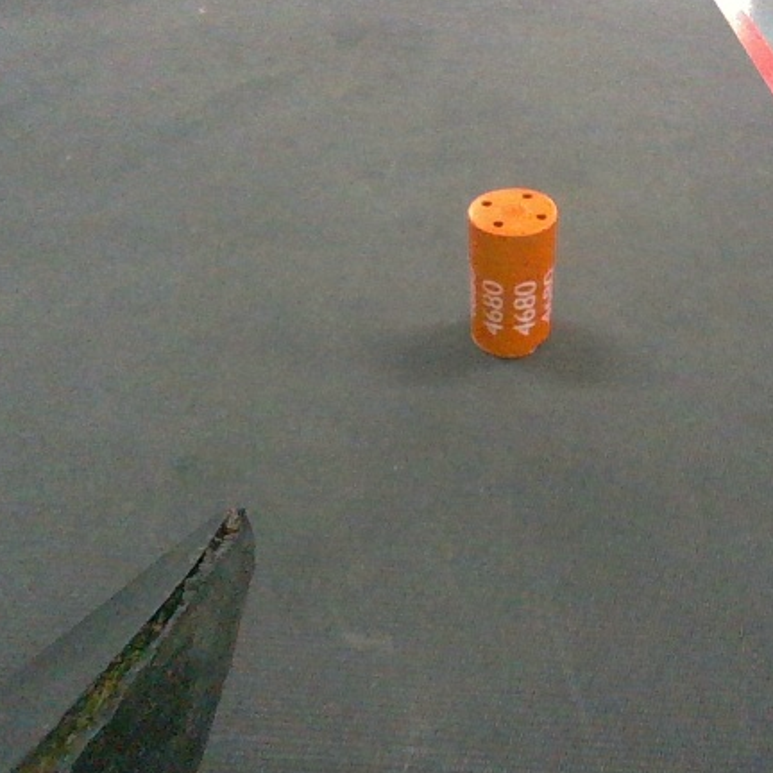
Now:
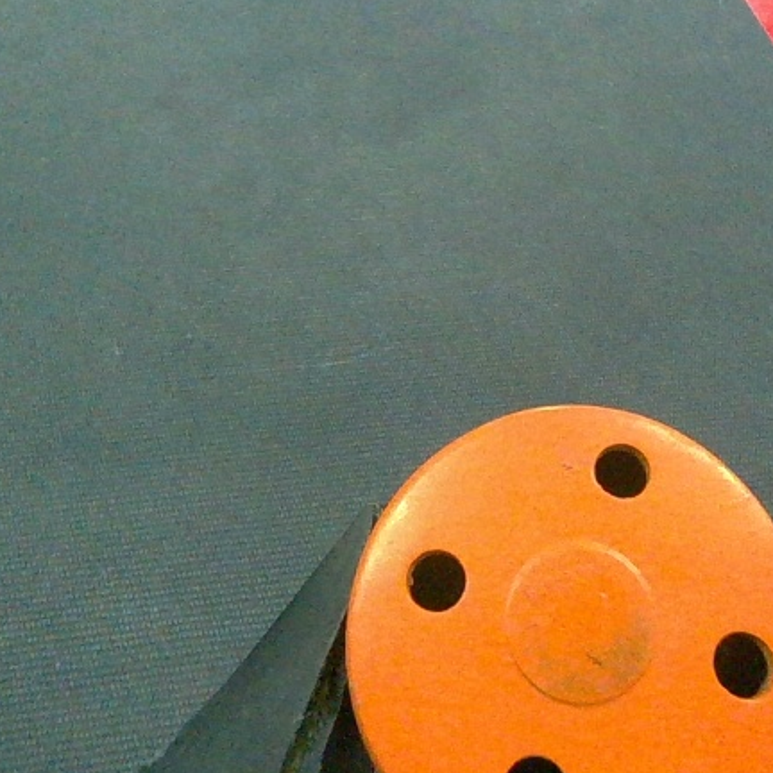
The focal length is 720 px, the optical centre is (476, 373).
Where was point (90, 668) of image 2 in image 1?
[280, 446]
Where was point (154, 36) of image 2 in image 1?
[364, 136]
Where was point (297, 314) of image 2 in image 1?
[436, 287]
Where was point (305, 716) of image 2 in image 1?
on the gripper
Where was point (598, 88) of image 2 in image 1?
[672, 183]
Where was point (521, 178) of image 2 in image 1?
[604, 229]
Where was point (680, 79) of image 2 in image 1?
[737, 181]
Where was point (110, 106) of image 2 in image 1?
[330, 171]
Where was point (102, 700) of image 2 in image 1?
[286, 463]
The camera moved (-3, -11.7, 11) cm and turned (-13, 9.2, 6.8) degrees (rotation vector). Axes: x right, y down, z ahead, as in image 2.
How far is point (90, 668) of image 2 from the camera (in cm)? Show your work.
Match in image 1: (280, 446)
Lens distortion: small
Corrected for the turn = (280, 446) rotated by (13, -9.2, -6.8) degrees = (150, 313)
Shift in y = 313 − 668 = -355 px
Pixels from centre = 313 − 373 = -60 px
Depth = (focal length × move down − pixels from centre × move ahead) / shift = (720 × (-11.7) − (-60) × 11) / (-355) = (-8424 − (-660)) / (-355) = -7764 / (-355) = 21.9 cm
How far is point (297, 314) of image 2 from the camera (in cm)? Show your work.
Match in image 1: (436, 287)
Lens distortion: small
Corrected for the turn = (436, 287) rotated by (13, -9.2, -6.8) degrees = (291, 123)
Shift in y = 123 − 314 = -191 px
Pixels from centre = 123 − 373 = -250 px
Depth = (focal length × move down − pixels from centre × move ahead) / shift = (720 × (-11.7) − (-250) × 11) / (-191) = (-8424 − (-2750)) / (-191) = -5674 / (-191) = 29.7 cm
